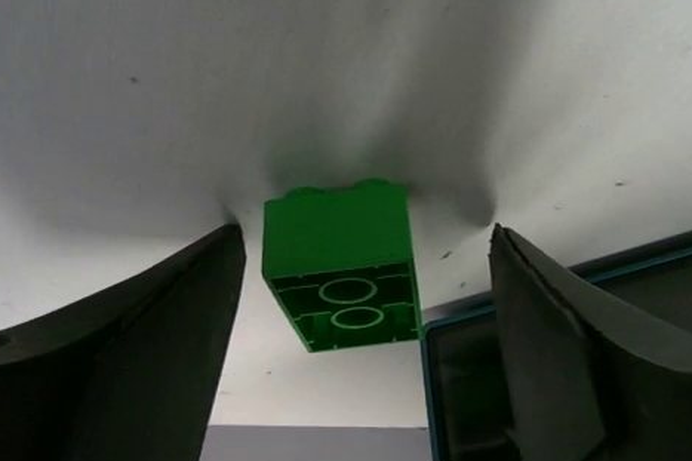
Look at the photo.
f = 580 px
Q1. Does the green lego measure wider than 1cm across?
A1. yes

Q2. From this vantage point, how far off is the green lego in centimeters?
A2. 11.8cm

